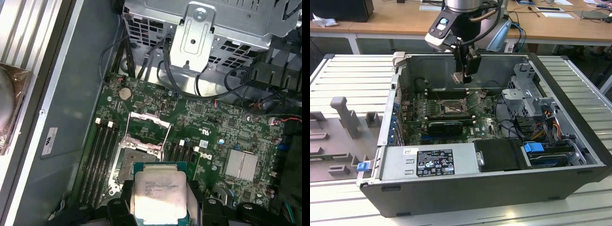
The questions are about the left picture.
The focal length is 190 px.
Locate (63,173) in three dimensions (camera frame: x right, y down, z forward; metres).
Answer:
(-0.122, 0.084, 0.258)

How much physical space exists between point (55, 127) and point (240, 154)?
26.6 centimetres

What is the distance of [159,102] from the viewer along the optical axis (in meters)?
0.31

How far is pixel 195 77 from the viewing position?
327mm

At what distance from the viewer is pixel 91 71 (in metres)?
0.26

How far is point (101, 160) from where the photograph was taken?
0.30 metres

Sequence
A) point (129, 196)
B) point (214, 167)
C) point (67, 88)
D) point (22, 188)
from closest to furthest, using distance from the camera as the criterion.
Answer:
point (129, 196) < point (22, 188) < point (67, 88) < point (214, 167)

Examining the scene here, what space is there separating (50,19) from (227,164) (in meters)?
0.41

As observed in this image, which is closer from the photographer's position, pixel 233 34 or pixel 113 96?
pixel 233 34

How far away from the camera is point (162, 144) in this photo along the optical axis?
0.30 meters

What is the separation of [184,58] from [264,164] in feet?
0.71

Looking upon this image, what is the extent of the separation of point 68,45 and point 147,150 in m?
0.19

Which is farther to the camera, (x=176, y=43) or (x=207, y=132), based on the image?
(x=207, y=132)

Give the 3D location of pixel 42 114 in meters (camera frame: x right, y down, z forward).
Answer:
(-0.095, 0.001, 0.162)

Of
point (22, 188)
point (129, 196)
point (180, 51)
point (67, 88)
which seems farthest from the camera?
point (180, 51)

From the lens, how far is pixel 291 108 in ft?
0.99

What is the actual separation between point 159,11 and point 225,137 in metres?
0.21

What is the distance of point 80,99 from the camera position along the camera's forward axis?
246 millimetres

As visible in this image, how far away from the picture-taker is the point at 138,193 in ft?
0.50

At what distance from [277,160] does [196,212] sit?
0.819ft

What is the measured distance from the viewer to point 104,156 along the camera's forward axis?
0.30 meters

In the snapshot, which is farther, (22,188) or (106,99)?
(106,99)

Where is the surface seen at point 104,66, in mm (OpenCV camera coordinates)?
(-74, -76, 305)
